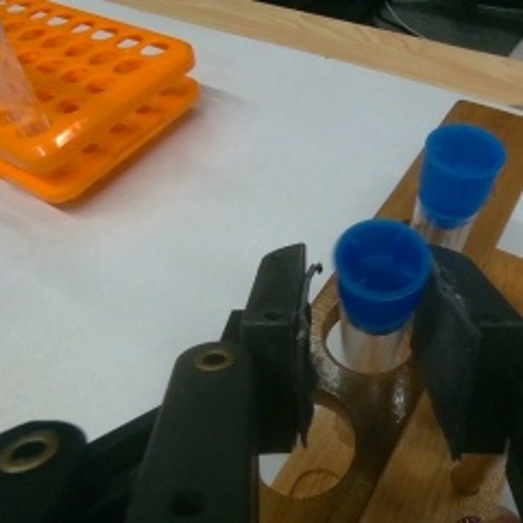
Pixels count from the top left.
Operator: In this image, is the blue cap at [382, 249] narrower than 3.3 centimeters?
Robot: yep
